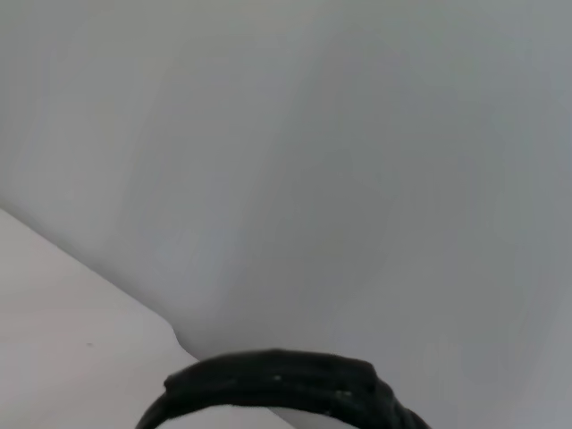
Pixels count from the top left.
**Question:** Next: depth of the point at (200, 214) minus depth of the point at (469, 46). Report lengths in m.
**Answer:** 0.15 m

**Question:** Range to the point at (537, 256) in m?
**Answer:** 0.39 m

**Question:** Need depth of the point at (374, 281) from the camera. Report lengths in m.
**Answer:** 0.46 m

**Question:** Tell me the distance from the camera to the point at (403, 188). Report lengths in m.
**Answer:** 0.44 m

**Question:** What depth would a depth sensor at the camera report for the point at (137, 368) in m?
**Answer:** 0.49 m

**Question:** What's the distance to the point at (317, 163) from the camera position in m?
**Answer:** 0.49 m

